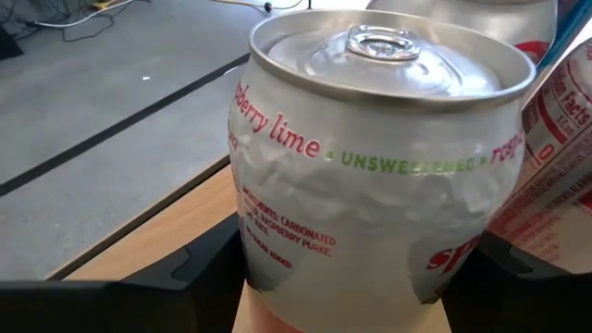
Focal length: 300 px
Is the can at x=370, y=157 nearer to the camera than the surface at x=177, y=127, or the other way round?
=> Going with the can at x=370, y=157.
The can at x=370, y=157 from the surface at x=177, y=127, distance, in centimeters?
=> I'd say 154.1 centimeters.
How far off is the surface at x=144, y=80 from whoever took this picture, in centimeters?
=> I'd estimate 171.5 centimeters.
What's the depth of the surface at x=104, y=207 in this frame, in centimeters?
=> Estimated at 116.8 centimeters.
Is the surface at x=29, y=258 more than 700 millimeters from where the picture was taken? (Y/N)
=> Y
